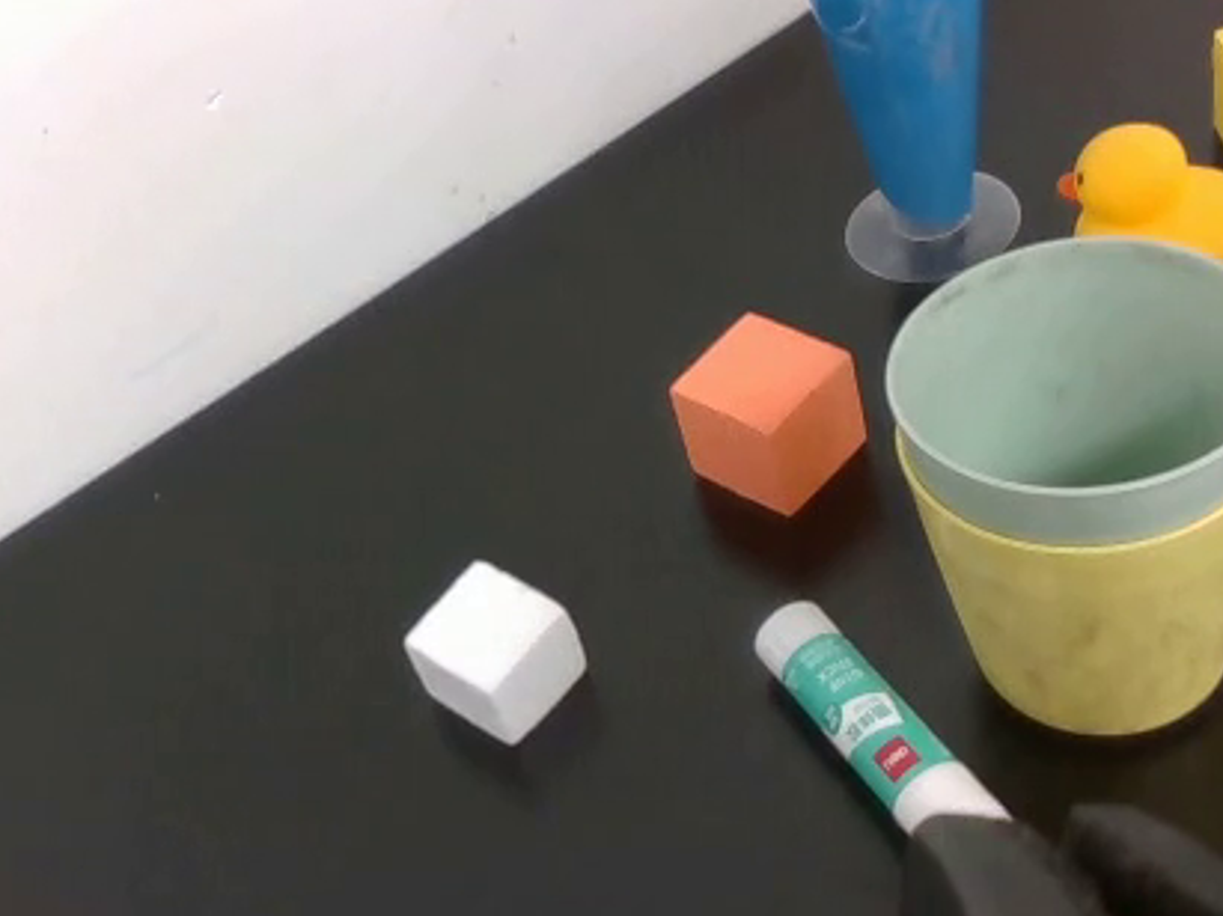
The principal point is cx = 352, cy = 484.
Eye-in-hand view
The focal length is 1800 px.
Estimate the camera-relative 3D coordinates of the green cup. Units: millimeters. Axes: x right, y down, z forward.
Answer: 173, -23, 427
